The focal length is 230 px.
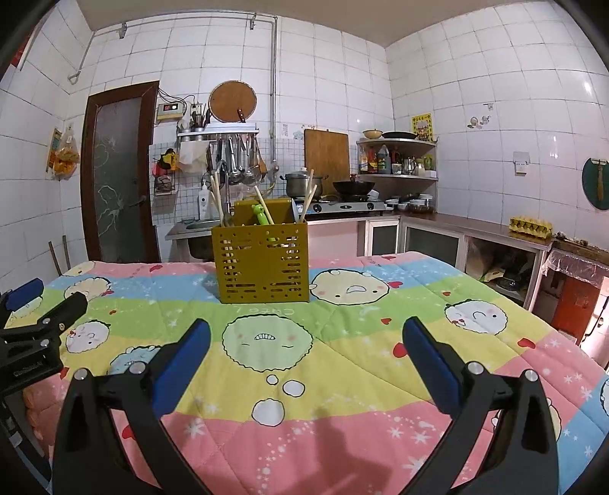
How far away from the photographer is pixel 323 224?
4.641 feet

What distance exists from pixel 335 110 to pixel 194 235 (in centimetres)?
162.2

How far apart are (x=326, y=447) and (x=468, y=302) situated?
11.75 inches

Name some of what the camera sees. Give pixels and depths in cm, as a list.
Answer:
- stove counter (349, 211): 148.0 cm
- cartoon-print quilt (342, 366): 22.2 cm
- green-handled utensil (259, 214): 39.8 cm

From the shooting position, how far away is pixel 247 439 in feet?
0.441

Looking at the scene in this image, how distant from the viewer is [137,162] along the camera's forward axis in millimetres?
1279

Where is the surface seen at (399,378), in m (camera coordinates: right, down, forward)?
(0.093, 0.126, 0.192)

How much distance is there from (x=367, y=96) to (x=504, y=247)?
1846 millimetres

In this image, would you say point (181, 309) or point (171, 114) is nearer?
point (181, 309)

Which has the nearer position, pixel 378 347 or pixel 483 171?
pixel 378 347

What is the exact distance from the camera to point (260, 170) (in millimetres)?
1612

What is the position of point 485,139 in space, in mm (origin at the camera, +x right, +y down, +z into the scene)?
(1407, -861, 1272)

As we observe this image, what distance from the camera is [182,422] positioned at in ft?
0.454

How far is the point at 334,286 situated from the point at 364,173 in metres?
1.809

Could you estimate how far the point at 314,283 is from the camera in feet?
1.433

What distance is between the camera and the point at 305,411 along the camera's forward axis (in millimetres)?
166

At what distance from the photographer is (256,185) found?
1638mm
